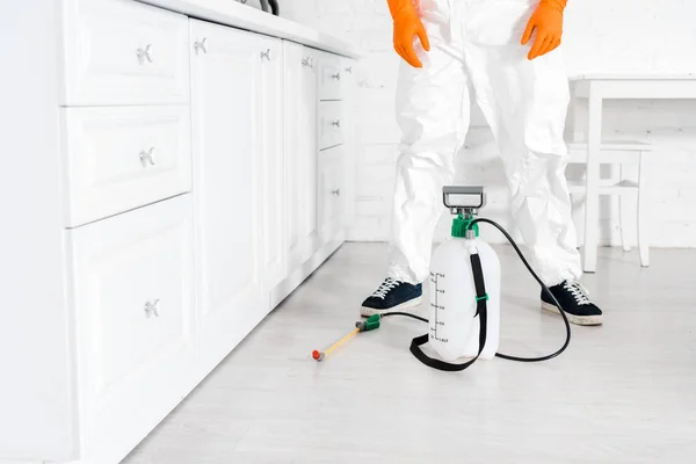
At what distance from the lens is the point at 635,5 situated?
10.4 ft

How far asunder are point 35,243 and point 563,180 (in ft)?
4.68

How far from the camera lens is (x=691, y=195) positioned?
325 centimetres

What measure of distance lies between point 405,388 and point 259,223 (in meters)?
0.57

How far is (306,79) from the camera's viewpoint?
246 cm

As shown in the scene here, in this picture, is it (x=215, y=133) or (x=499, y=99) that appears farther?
(x=499, y=99)

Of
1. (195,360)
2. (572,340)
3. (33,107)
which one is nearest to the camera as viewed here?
(33,107)

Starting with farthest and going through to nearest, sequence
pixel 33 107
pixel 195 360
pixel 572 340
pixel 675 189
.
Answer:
pixel 675 189 → pixel 572 340 → pixel 195 360 → pixel 33 107

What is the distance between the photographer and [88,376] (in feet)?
3.63

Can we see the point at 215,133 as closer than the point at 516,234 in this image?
Yes

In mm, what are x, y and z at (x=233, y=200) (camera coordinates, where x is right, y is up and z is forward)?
(-243, 68, 1772)

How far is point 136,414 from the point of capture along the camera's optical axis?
4.28 ft

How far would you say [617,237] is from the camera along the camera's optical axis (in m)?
3.30

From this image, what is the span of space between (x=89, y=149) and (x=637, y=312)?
1644 millimetres

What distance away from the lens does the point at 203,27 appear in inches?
61.5

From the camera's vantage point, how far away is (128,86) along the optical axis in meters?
1.23

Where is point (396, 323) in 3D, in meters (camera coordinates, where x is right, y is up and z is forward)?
(0.12, -0.23, 2.14)

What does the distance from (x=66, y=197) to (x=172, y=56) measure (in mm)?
453

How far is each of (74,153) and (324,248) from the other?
194 centimetres

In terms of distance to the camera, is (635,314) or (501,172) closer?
(635,314)

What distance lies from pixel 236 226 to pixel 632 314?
1119mm

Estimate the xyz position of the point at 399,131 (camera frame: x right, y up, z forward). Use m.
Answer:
(0.21, 0.40, 3.32)

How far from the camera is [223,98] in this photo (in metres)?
1.68
